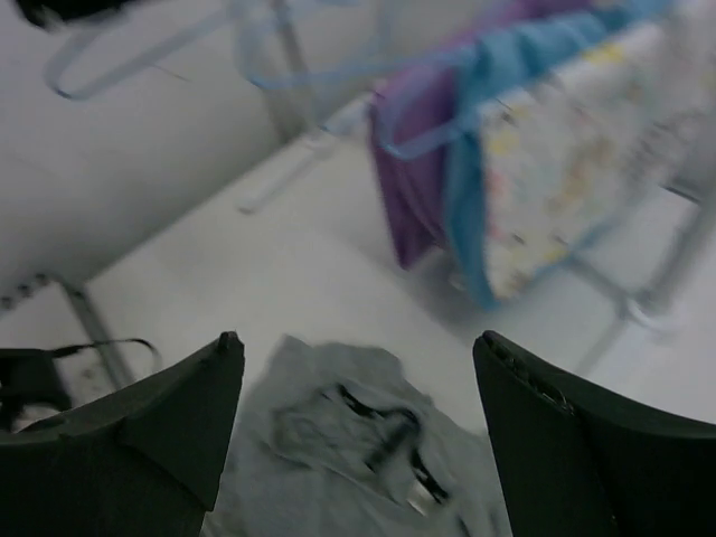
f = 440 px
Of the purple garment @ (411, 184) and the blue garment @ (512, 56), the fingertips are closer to the blue garment.
